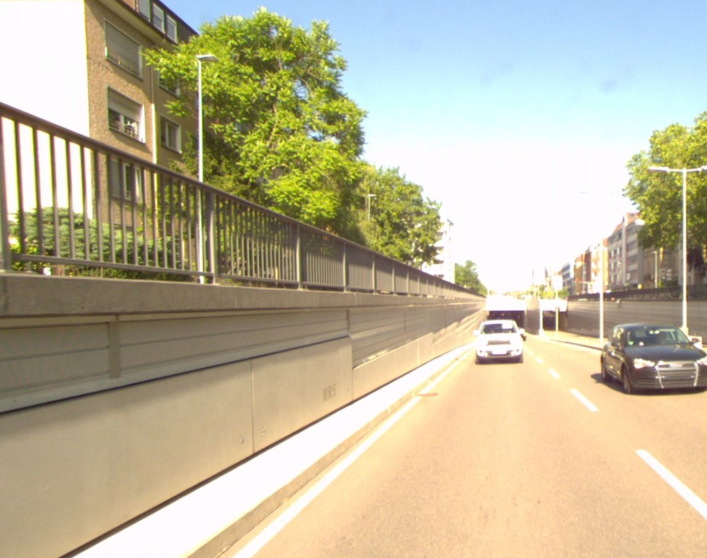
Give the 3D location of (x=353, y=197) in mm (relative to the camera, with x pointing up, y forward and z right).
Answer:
(4655, 33887, 440)

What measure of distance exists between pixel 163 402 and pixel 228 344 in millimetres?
1200

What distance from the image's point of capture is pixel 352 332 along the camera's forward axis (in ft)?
33.7

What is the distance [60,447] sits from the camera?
3.86 m

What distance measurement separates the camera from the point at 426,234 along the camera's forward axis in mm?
54258

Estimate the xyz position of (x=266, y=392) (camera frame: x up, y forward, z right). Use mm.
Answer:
(-1289, 6630, -874)

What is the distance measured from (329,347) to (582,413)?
178 inches

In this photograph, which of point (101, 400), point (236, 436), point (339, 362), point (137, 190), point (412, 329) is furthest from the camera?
point (412, 329)

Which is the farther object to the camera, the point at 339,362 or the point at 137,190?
the point at 339,362

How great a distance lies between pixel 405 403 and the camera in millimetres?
11364

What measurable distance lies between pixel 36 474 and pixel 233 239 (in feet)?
11.3

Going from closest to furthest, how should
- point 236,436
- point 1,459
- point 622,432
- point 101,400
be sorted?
point 1,459, point 101,400, point 236,436, point 622,432

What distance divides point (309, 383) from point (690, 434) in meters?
5.38

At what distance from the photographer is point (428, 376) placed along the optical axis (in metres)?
16.2

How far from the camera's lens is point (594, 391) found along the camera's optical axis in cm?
1161

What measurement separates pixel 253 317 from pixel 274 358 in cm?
91

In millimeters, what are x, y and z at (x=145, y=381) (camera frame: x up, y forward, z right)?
(-792, 4738, -1474)

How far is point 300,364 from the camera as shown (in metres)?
7.69

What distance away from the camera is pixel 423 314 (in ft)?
62.5

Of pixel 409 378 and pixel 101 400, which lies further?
pixel 409 378

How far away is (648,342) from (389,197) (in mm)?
41256

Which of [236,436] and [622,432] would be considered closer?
[236,436]

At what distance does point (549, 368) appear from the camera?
18097 mm
